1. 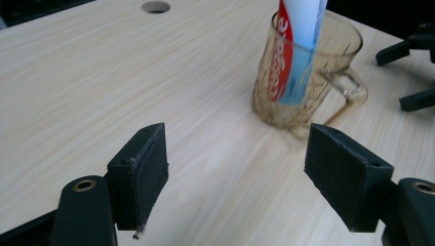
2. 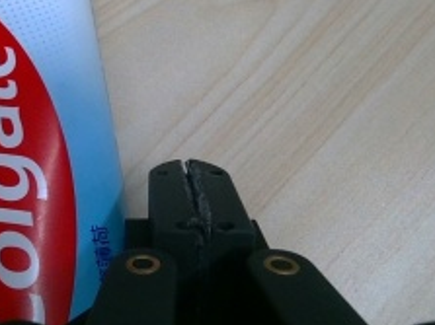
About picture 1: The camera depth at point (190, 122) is 9.5 inches.
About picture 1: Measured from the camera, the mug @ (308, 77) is 7.7 inches away.
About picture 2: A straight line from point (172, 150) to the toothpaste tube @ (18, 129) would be 1.9 inches long.
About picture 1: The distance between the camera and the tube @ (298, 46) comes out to 7.1 inches.
